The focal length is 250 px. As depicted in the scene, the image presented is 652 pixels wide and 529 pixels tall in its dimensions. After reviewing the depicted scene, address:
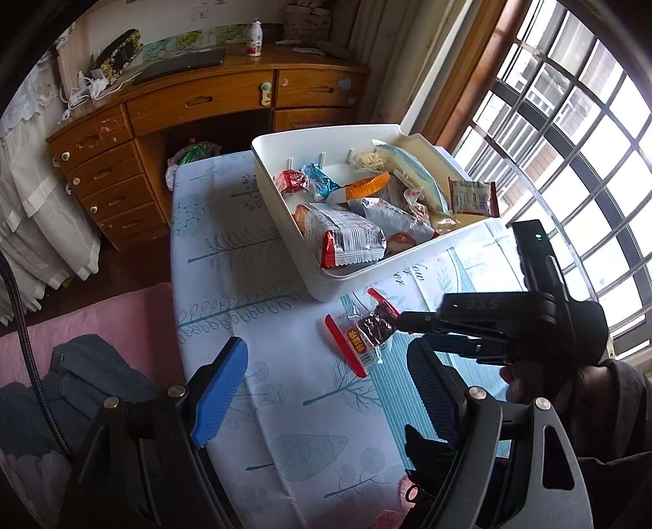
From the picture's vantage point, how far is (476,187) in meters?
0.335

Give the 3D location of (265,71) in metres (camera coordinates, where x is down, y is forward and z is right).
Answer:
(-0.637, 0.570, -0.182)

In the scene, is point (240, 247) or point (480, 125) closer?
point (240, 247)

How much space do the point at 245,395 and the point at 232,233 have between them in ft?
0.705

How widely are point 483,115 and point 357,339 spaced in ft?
2.950

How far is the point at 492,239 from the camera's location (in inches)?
17.18

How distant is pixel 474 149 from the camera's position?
708 mm

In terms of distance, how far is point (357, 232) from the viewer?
0.219 meters

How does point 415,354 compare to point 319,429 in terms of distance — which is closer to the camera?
point 415,354

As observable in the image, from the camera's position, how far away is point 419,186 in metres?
0.328

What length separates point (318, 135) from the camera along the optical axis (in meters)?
0.355

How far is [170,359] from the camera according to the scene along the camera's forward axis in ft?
1.113

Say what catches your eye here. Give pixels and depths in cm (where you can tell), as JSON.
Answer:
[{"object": "barred window", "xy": [571, 143]}, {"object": "white bin", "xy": [355, 275], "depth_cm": 23.7}]

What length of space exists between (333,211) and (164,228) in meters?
1.052

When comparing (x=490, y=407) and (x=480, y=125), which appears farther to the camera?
(x=480, y=125)

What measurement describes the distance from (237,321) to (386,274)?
0.189 metres

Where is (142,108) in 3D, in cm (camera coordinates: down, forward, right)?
(-51.9, 48.4, -56.3)

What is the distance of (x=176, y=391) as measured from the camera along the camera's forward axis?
0.237ft
